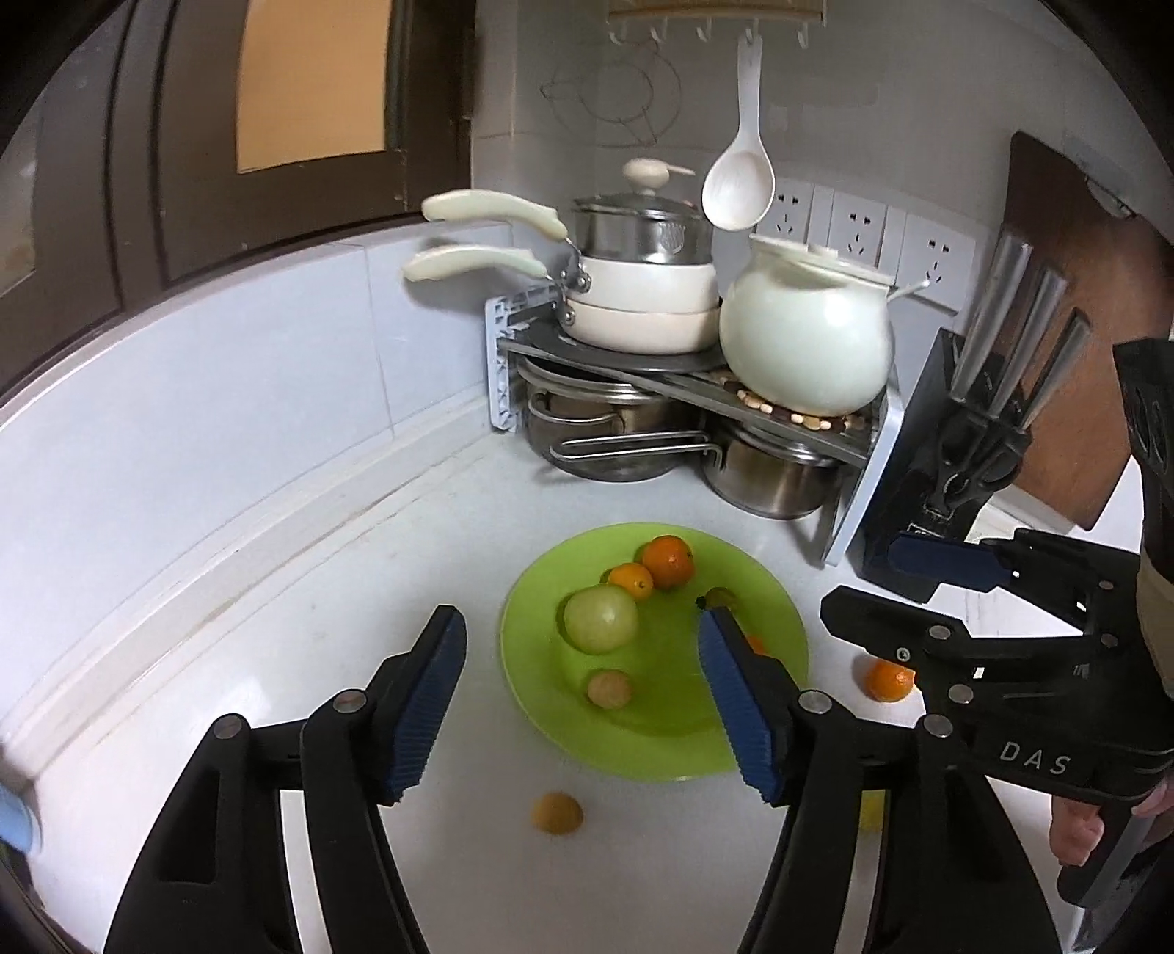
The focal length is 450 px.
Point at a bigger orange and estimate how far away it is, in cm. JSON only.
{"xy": [666, 558], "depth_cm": 33.4}
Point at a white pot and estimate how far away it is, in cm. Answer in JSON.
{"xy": [805, 316], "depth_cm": 27.6}
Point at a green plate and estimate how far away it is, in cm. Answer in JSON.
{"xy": [666, 737], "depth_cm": 25.0}
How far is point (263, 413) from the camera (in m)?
0.30
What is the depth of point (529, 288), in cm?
48.7
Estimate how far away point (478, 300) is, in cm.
44.9
